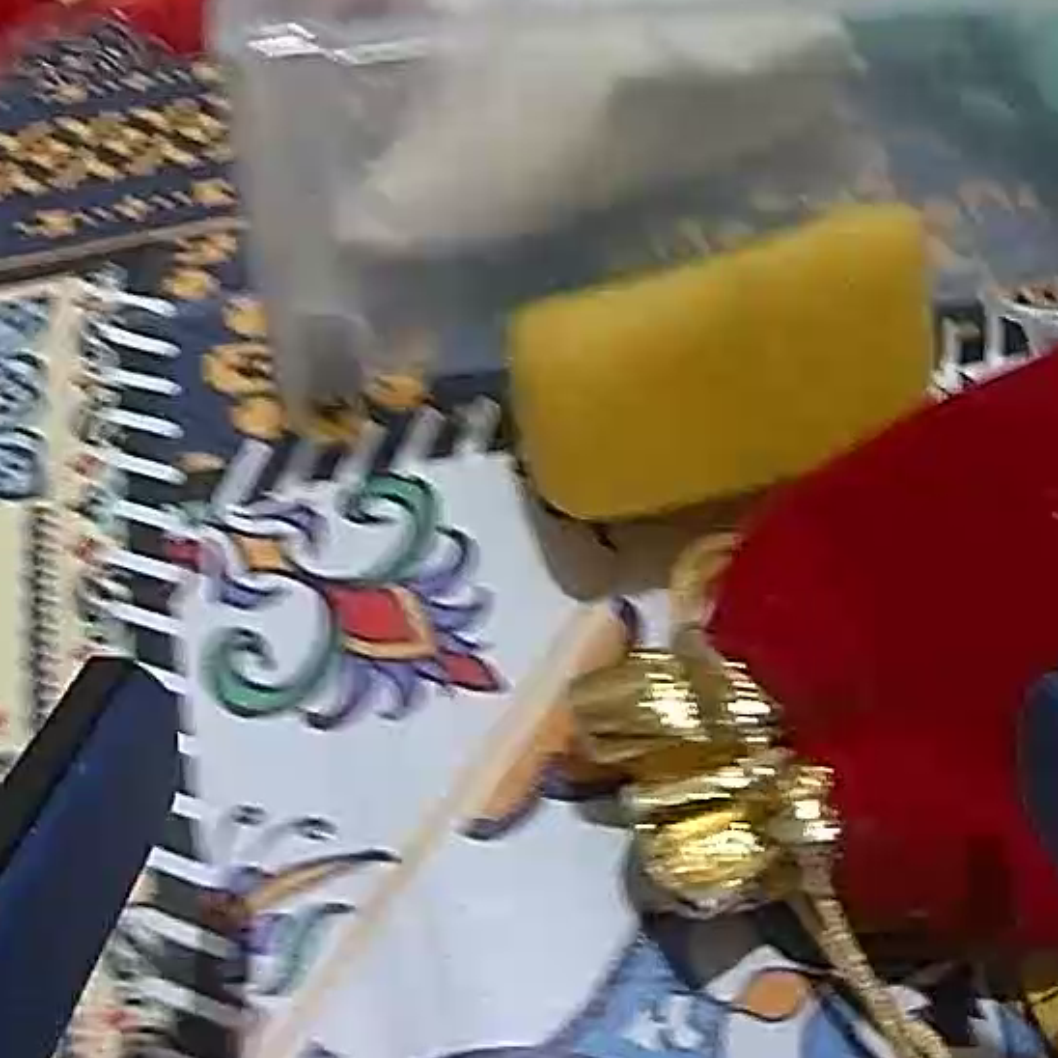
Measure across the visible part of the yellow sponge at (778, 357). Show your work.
True size ~ 6.7 cm
Edge pixels: (515, 441), (933, 309)
Size in pixels = sqrt((933 - 515)**2 + (441 - 309)**2) = 438 px
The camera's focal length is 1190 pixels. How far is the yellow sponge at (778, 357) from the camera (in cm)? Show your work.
Distance from the camera = focal length * true size / size in pixels = 1190 * 6.7 / 438 = 18.2 cm
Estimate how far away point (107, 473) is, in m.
0.193
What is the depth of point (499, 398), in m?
0.210
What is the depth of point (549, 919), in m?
0.146
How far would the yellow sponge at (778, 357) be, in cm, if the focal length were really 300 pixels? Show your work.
Distance from the camera = focal length * true size / size in pixels = 300 * 6.7 / 438 = 4.6 cm
